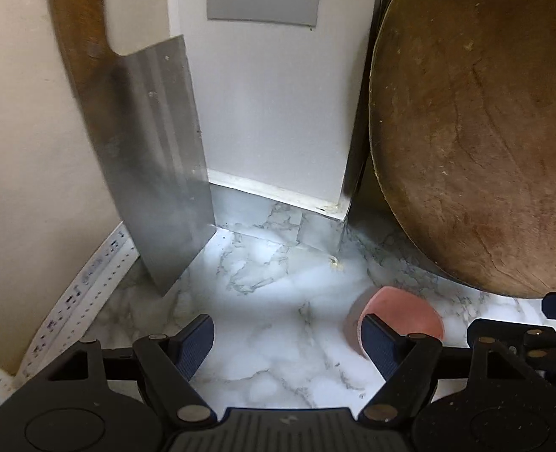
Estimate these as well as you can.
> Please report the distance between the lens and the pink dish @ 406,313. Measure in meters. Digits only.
0.240
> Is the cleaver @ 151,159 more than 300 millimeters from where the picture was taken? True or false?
false
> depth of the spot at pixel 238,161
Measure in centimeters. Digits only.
27.4
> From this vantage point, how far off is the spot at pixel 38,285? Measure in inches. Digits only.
6.0
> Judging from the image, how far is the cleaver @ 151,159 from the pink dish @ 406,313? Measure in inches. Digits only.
9.0
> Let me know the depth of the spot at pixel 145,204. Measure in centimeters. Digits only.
21.5
